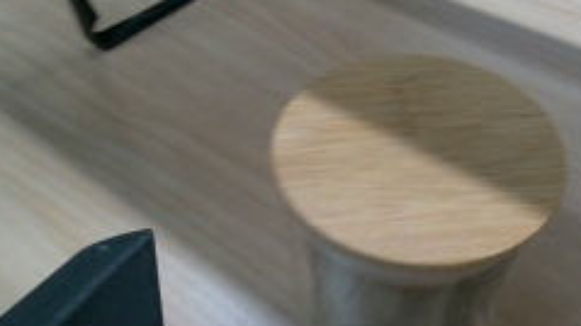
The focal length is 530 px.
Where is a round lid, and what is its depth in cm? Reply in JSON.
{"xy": [419, 154], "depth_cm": 12.1}
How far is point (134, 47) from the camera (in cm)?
29.4
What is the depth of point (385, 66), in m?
0.14
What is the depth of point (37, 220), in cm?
22.1
